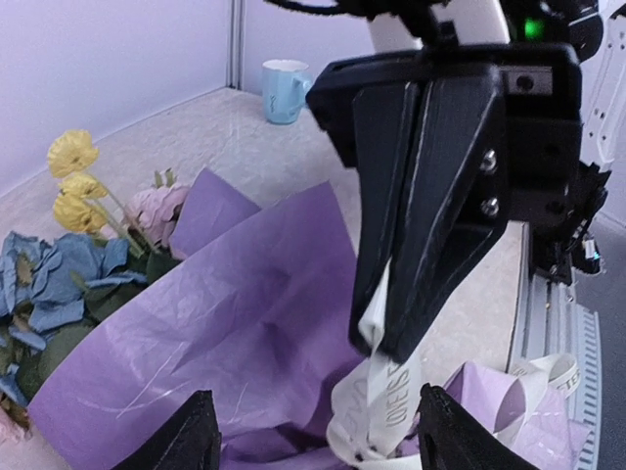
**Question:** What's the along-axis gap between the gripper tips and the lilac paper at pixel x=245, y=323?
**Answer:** Around 3.1 inches.

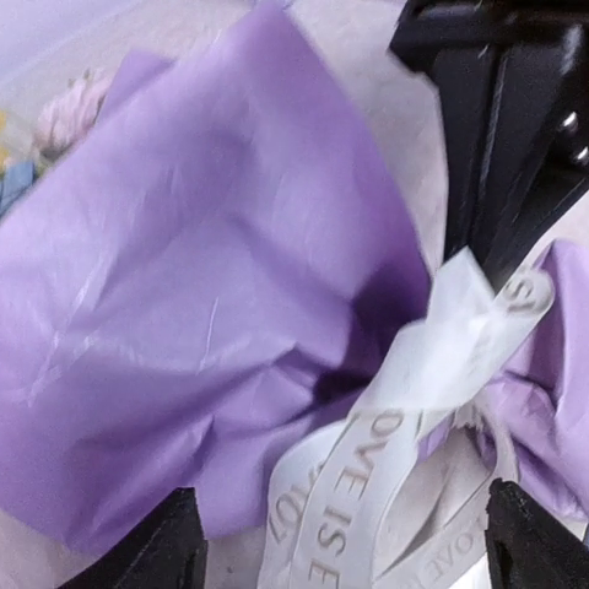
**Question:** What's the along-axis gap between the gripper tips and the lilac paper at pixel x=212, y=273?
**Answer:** Around 2.6 inches.

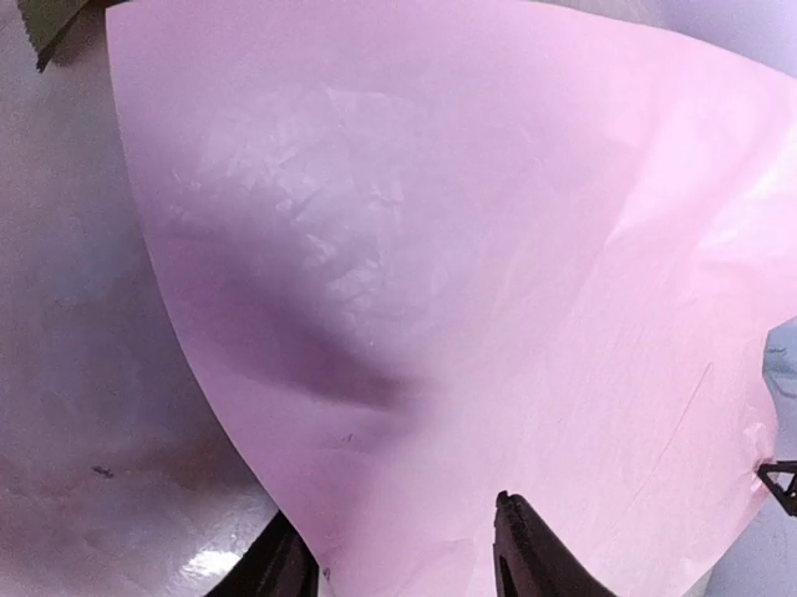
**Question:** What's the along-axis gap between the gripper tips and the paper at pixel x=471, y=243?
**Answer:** Around 2.3 inches.

